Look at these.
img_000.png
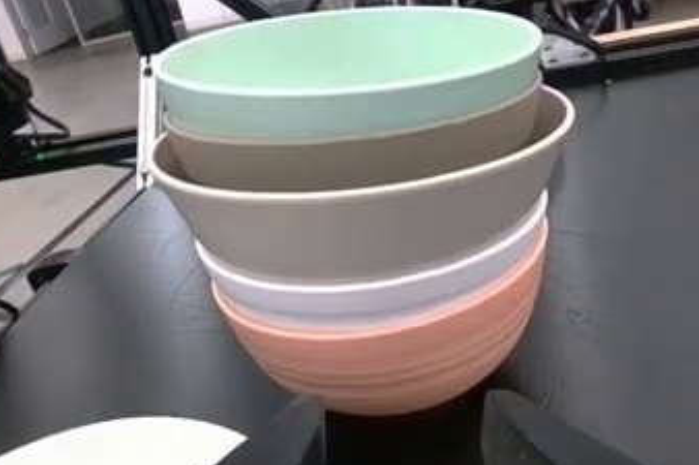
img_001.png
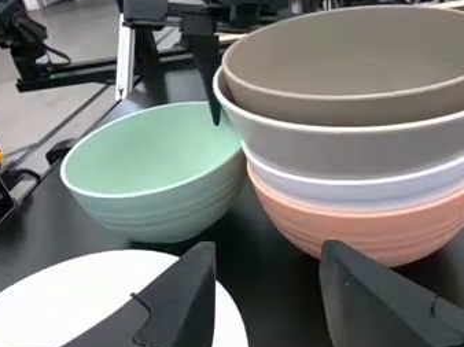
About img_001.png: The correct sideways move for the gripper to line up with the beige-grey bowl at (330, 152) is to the right.
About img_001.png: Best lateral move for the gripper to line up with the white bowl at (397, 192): right.
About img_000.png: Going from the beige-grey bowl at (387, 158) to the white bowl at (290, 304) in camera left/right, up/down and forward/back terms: 1.2 inches left, 1.7 inches down and 0.8 inches forward.
